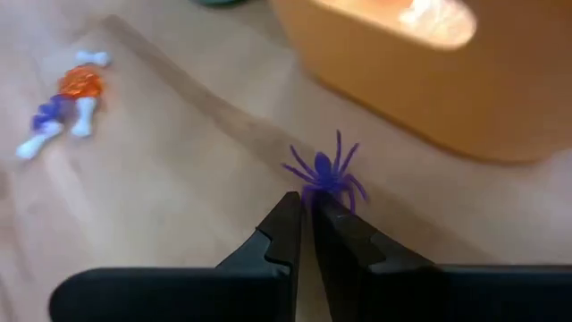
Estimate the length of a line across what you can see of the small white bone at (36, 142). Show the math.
Real span ≈ 2.6 cm
Opposite edges: (20, 157), (58, 122)
Apparent span = √((58 - 20)² + (157 - 122)²) = 52 px
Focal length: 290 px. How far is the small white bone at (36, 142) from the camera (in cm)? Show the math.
Depth = focal length × real span / apparent span = 290 × 2.6 / 52 = 14.5 cm
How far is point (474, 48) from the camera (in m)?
0.06
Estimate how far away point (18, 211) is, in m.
0.14
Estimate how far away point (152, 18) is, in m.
0.20
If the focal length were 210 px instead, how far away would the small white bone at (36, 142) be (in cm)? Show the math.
Depth = focal length × real span / apparent span = 210 × 2.6 / 52 = 10.5 cm
